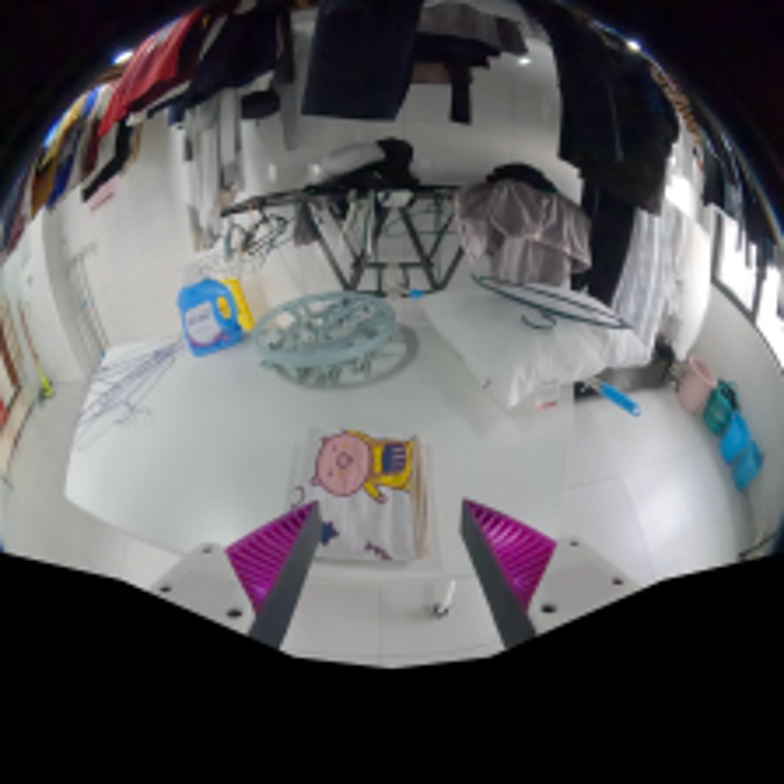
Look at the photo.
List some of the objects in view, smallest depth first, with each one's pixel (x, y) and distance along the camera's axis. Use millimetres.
wire clothes hanger: [547, 316]; 507 mm
blue handled brush: [600, 386]; 571 mm
blue detergent bottle: [204, 330]; 645 mm
black garment: [610, 215]; 894 mm
gray shirt: [526, 236]; 948 mm
black garment: [523, 173]; 979 mm
black metal rack: [309, 197]; 1024 mm

